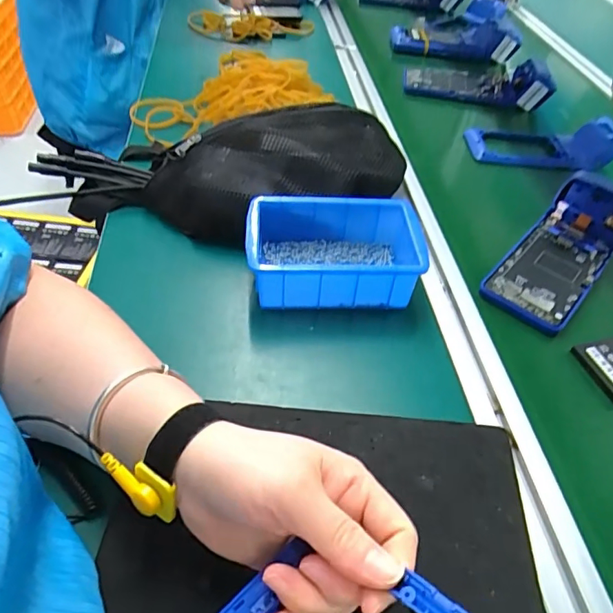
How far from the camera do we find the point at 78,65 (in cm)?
82.7

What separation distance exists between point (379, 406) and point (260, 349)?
0.107 metres

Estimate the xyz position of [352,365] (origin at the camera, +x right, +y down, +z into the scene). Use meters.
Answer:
(0.037, 0.047, 0.390)

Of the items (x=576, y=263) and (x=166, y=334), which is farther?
(x=576, y=263)

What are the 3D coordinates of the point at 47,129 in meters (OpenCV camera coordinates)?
(-0.491, -0.335, 0.962)

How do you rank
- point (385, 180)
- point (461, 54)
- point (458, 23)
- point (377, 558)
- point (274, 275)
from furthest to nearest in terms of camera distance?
point (458, 23) → point (461, 54) → point (385, 180) → point (274, 275) → point (377, 558)

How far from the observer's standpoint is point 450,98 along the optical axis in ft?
2.535

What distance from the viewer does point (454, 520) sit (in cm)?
29.9

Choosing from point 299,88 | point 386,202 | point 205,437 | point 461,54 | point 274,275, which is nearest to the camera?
point 205,437

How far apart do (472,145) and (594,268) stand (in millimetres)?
236

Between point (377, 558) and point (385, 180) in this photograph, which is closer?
point (377, 558)

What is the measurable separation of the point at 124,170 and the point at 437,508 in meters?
0.421

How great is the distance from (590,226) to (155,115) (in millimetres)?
526

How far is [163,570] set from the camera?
282mm

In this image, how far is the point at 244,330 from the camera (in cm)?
40.8

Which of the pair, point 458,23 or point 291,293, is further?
point 458,23

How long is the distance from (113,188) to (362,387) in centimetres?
31.9

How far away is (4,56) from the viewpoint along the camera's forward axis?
1528 mm

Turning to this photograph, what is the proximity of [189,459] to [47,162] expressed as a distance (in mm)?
372

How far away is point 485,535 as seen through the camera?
0.959 ft

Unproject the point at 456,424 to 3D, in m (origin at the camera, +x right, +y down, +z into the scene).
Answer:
(0.108, 0.085, 0.349)

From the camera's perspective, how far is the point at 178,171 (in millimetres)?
473

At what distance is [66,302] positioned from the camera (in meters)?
0.337
